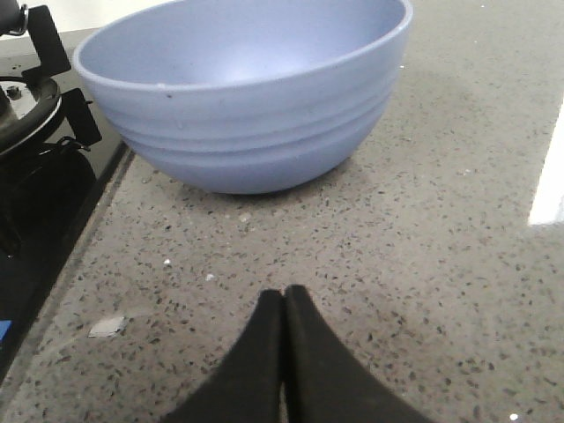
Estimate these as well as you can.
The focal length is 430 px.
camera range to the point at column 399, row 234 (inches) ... 7
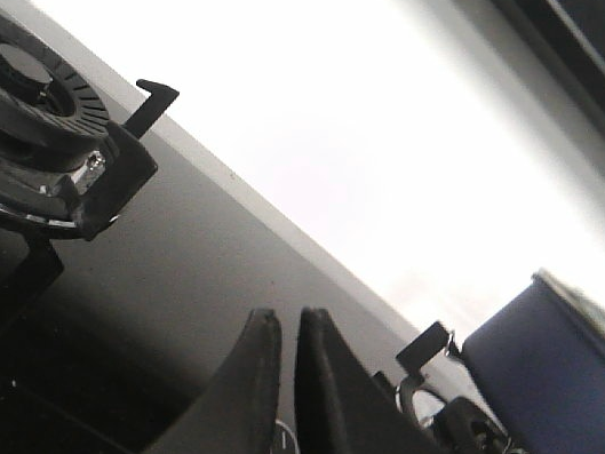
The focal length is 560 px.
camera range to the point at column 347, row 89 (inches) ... 22
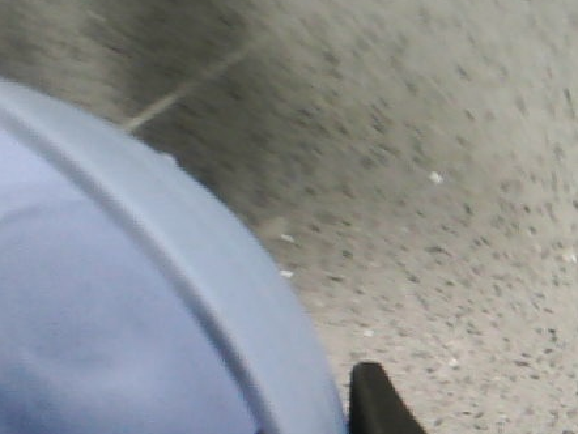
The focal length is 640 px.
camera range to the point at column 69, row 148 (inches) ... 3
